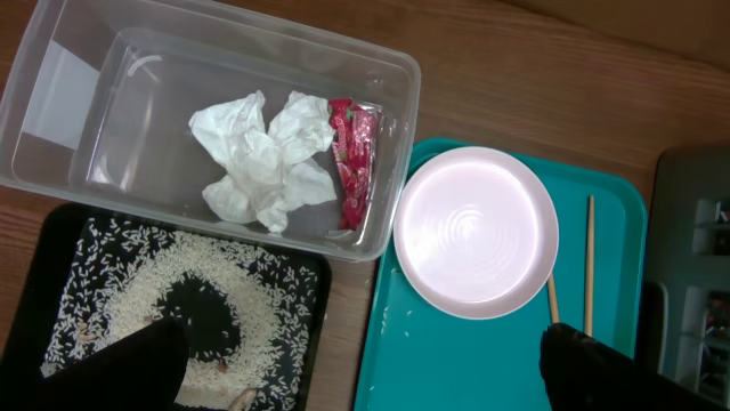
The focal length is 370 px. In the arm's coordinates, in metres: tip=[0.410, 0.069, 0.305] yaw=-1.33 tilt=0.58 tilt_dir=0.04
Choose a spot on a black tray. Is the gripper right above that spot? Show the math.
Black tray: at (29, 338)
Spot straight below the gripper: (327, 271)
Error right in the picture: about -0.284 m
Error up in the picture: about -0.064 m
Picture right, in the arm's axes = (cos(yaw), sin(yaw)) = (cos(-1.33), sin(-1.33)) = (0.238, -0.971)
Picture up, in the arm's axes = (-sin(yaw), cos(yaw)) = (0.971, 0.238)
Move = error right * picture right + error up * picture up = -0.284 * (0.238, -0.971) + (-0.064) * (0.971, 0.238) = (-0.130, 0.261) m
Target = tip + move = (0.410, 0.069) + (-0.130, 0.261) = (0.280, 0.330) m
Distance to move = sqrt((-0.130)^2 + 0.261^2) = 0.292 m
Lined up (within 0.02 m)? 0.292 >= 0.02, so no
